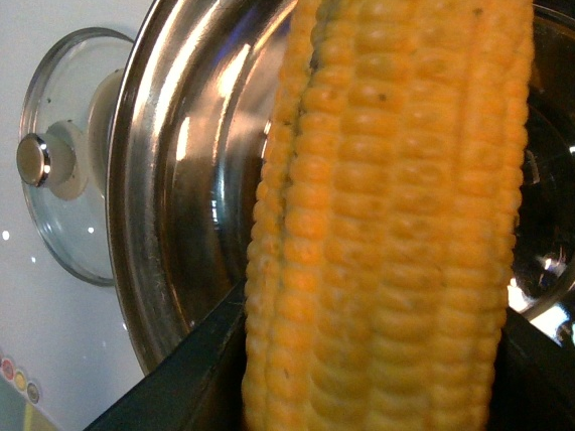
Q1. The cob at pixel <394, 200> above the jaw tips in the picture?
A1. yes

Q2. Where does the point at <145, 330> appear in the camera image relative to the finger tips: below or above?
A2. below

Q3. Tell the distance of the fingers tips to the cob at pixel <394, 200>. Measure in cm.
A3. 4.4

